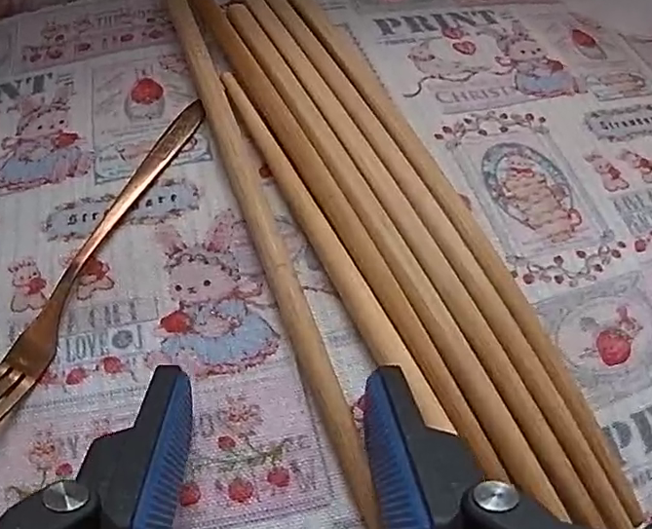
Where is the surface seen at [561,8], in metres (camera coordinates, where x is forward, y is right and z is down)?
(0.236, 0.108, -0.112)

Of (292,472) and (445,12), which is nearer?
(292,472)

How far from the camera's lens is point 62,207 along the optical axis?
15.9 cm

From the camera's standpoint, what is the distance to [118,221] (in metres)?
0.154

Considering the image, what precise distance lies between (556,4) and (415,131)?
0.393 feet

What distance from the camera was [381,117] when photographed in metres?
0.180

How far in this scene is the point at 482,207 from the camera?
167mm

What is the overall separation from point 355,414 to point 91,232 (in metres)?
0.082

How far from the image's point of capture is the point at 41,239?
0.497ft

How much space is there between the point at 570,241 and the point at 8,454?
0.515 feet

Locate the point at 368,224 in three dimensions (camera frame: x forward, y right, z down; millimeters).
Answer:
(157, 11, -10)

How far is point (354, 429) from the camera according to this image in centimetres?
12.8

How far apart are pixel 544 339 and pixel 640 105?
0.393 ft

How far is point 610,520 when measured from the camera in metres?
0.114

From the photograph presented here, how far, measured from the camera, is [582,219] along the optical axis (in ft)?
0.549

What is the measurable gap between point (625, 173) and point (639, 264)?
0.119 ft

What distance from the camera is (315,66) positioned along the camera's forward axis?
0.631ft

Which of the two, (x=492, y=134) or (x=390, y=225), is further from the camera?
(x=492, y=134)

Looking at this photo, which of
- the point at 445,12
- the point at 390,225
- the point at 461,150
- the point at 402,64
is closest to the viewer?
the point at 390,225

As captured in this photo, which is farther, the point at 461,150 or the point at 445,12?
the point at 445,12

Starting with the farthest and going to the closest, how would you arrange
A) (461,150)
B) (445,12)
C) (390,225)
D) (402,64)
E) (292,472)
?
(445,12) → (402,64) → (461,150) → (390,225) → (292,472)

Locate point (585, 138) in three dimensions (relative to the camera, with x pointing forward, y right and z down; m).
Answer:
(0.186, 0.088, -0.041)

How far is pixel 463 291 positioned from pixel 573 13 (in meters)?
0.166
